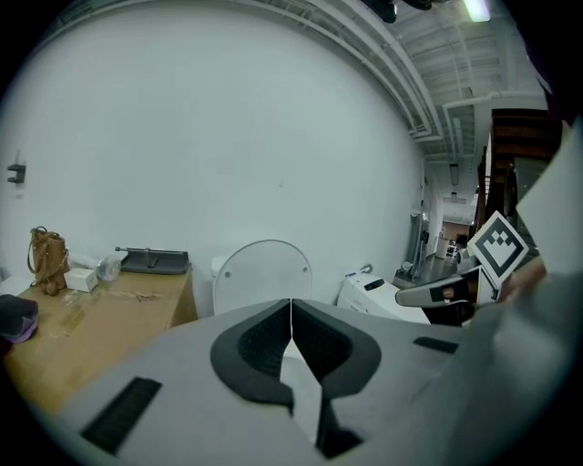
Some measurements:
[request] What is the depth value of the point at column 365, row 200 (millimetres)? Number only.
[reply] 999
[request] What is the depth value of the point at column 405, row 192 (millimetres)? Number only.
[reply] 1440
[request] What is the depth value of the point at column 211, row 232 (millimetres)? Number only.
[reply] 551
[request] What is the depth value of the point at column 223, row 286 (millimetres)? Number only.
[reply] 379
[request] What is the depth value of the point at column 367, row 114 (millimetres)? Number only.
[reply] 896
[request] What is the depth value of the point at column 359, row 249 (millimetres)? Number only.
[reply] 1055
